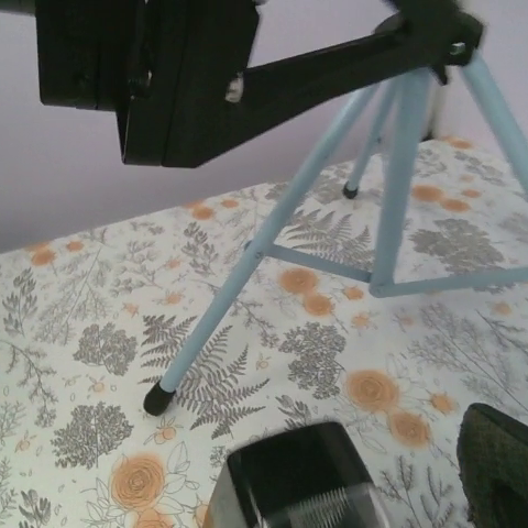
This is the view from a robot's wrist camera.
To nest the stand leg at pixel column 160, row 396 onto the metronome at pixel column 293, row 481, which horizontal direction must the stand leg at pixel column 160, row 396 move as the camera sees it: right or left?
right
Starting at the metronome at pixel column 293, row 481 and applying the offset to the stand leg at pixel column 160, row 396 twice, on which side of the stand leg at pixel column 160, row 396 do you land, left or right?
left
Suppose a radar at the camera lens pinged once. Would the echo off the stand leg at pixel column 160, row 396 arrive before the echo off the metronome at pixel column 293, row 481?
no
